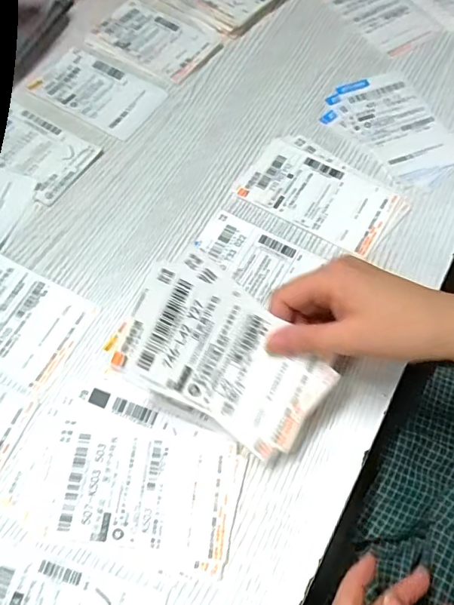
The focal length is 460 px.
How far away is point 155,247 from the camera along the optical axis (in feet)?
1.29

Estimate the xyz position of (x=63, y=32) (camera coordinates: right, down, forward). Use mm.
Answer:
(-181, -299, 508)

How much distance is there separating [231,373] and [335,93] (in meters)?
0.32

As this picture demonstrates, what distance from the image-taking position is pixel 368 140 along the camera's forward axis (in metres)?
0.44

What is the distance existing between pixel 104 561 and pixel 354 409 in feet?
0.65

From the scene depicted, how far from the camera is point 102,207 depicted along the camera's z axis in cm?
41.0

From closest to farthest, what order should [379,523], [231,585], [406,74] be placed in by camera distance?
1. [231,585]
2. [379,523]
3. [406,74]

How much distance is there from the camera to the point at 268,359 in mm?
303

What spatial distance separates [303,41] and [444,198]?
23.7cm

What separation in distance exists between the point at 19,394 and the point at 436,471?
13.35 inches

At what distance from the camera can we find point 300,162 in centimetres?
42.8

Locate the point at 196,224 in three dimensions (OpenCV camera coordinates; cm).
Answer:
(-2.7, -6.9, 40.3)

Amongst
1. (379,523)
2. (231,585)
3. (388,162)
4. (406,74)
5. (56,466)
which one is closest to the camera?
(231,585)

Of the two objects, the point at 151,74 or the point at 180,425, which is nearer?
the point at 180,425

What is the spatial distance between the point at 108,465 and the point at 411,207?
32.5 centimetres

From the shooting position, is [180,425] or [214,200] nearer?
[180,425]

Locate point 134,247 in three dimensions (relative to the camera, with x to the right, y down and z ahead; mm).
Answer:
(-80, -47, 395)

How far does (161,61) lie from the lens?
48.2 cm

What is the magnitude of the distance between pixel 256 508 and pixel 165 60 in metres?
0.44

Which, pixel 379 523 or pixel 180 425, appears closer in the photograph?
pixel 180 425

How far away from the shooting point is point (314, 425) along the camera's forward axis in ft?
1.08

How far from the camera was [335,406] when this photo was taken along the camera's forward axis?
0.34 m

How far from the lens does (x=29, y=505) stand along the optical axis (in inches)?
12.21
